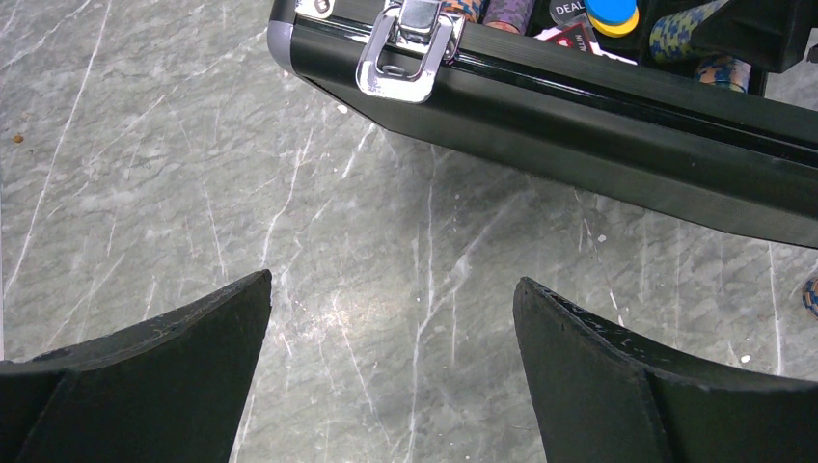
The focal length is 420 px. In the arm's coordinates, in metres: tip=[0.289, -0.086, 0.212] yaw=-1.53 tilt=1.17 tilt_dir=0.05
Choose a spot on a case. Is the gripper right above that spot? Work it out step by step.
Case: at (683, 147)
Spot straight below the gripper: (405, 323)
Error right in the image ~ 0.094 m
Error up in the image ~ 0.039 m
Image right, in the arm's axes = (cos(yaw), sin(yaw)) = (cos(-1.53), sin(-1.53)) = (0.041, -0.999)
Image up, in the arm's axes = (-sin(yaw), cos(yaw)) = (0.999, 0.041)
Move = error right * image right + error up * image up = 0.094 * (0.041, -0.999) + 0.039 * (0.999, 0.041) = (0.043, -0.092) m
New position = tip + move = (0.289, -0.086) + (0.043, -0.092) = (0.332, -0.178) m
Distance to move = sqrt(0.043**2 + (-0.092)**2) = 0.102 m
Lined up (within 0.02 m)? 0.102 >= 0.02, so no
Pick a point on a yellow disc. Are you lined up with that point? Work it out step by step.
Yellow disc: at (614, 31)
Spot straight below the gripper: (405, 323)
Error right in the image ~ 0.191 m
Error up in the image ~ 0.262 m
Image right, in the arm's axes = (cos(yaw), sin(yaw)) = (cos(-1.53), sin(-1.53)) = (0.041, -0.999)
Image up, in the arm's axes = (-sin(yaw), cos(yaw)) = (0.999, 0.041)
Move = error right * image right + error up * image up = 0.191 * (0.041, -0.999) + 0.262 * (0.999, 0.041) = (0.270, -0.180) m
New position = tip + move = (0.289, -0.086) + (0.270, -0.180) = (0.559, -0.266) m
Distance to move = sqrt(0.270**2 + (-0.180)**2) = 0.324 m
Lined up (within 0.02 m)? 0.324 >= 0.02, so no
